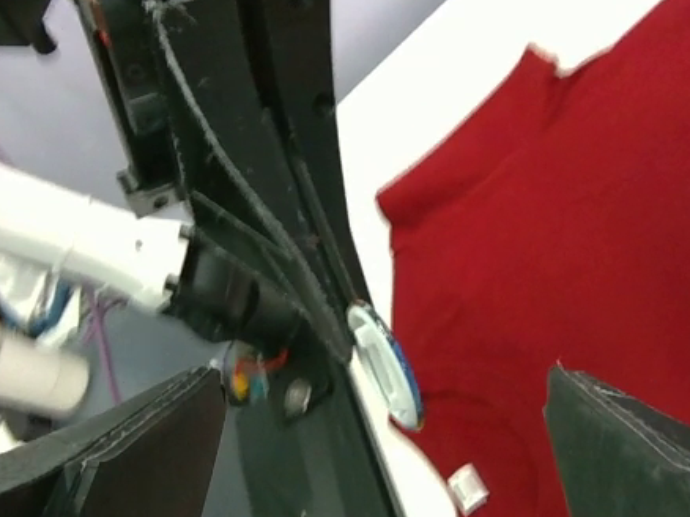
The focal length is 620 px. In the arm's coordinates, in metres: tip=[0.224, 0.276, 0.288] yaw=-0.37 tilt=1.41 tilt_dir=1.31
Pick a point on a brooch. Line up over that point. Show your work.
Brooch: pixel (386, 364)
Going straight down, the gripper lands at: (665, 512)
Gap right in the image ≈ -0.018 m
Gap up in the image ≈ 0.012 m
Image right, in the arm's axes = (cos(yaw), sin(yaw)) = (cos(-0.37), sin(-0.37)) = (0.932, -0.362)
Image up, in the arm's axes = (-sin(yaw), cos(yaw)) = (0.362, 0.932)
Move = gap right × image right + gap up × image up = -0.018 × (0.932, -0.362) + 0.012 × (0.362, 0.932) = (-0.012, 0.018) m
Goal = tip + move = (0.224, 0.276) + (-0.012, 0.018) = (0.212, 0.294) m
Length of the move = √((-0.012)² + 0.018²) = 0.022 m
Lined up before moving (within 0.02 m)? 0.022 ≥ 0.02, so no
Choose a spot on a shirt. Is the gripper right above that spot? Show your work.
Shirt: pixel (675, 188)
Going straight down, the gripper lands at: (665, 512)
Gap right in the image ≈ 0.051 m
Gap up in the image ≈ 0.213 m
Image right, in the arm's axes = (cos(yaw), sin(yaw)) = (cos(-0.37), sin(-0.37)) = (0.932, -0.362)
Image up, in the arm's axes = (-sin(yaw), cos(yaw)) = (0.362, 0.932)
Move = gap right × image right + gap up × image up = 0.051 × (0.932, -0.362) + 0.213 × (0.362, 0.932) = (0.125, 0.180) m
Goal = tip + move = (0.224, 0.276) + (0.125, 0.180) = (0.349, 0.456) m
Length of the move = √(0.125² + 0.180²) = 0.219 m
Lined up (within 0.02 m)? 0.219 ≥ 0.02, so no
